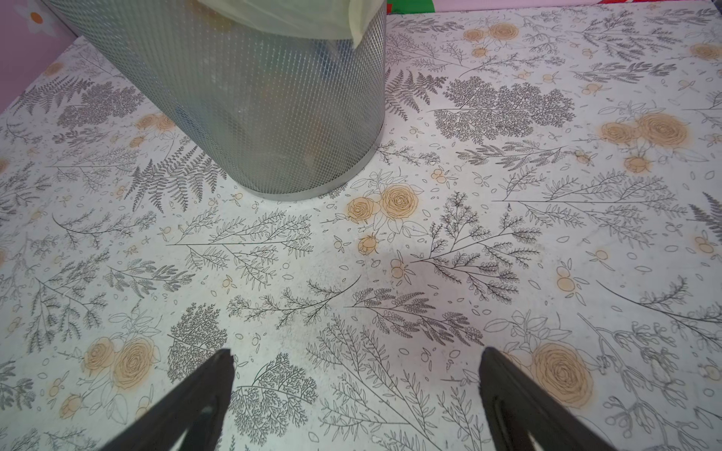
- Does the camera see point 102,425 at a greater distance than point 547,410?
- yes
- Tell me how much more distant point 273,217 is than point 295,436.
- 8.8 cm
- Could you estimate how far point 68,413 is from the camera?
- 22.1 cm
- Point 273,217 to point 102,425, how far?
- 21.7 cm
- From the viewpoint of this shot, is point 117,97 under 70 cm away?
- yes
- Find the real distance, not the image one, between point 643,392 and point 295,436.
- 25.0 cm
